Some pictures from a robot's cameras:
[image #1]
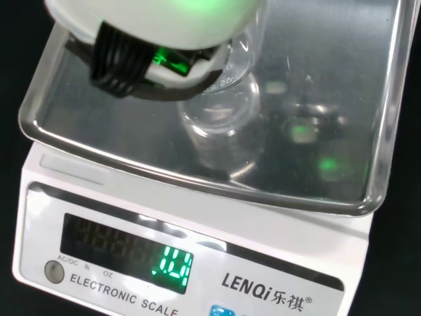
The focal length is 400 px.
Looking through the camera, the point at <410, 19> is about 21.0 cm away.
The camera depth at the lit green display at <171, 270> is 21.9 cm.
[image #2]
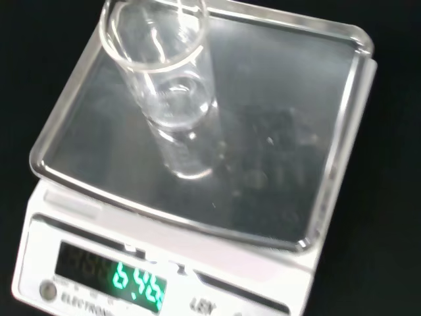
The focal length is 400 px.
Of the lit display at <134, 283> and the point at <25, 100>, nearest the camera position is the lit display at <134, 283>.
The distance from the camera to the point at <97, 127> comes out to 26.6 cm.
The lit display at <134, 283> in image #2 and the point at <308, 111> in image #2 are 15.7 cm apart.
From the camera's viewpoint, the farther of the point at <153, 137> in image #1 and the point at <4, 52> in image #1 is the point at <4, 52> in image #1.
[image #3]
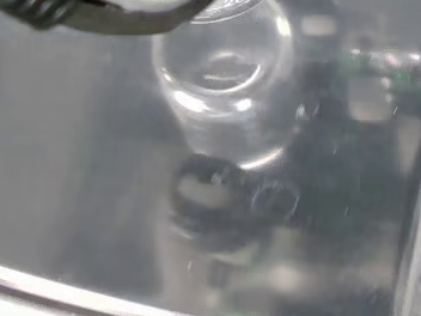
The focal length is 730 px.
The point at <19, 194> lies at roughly 21.3 cm from the camera.
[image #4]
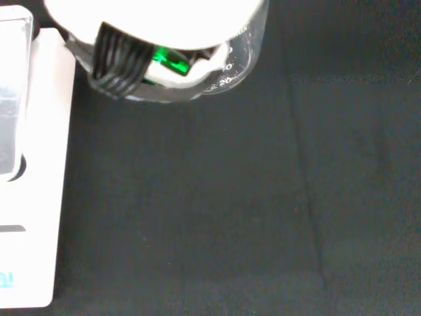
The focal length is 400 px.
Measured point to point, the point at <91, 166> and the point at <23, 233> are 8.9 cm apart.
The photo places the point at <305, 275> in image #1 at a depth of 20.1 cm.
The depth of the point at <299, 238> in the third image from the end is 22.8 cm.
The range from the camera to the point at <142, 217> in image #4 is 36.0 cm.
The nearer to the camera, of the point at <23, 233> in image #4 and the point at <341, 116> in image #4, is the point at <23, 233> in image #4.
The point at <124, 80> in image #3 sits 21.8 cm from the camera.
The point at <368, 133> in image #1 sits 19.6 cm from the camera.
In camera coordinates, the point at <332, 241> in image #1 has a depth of 19.9 cm.
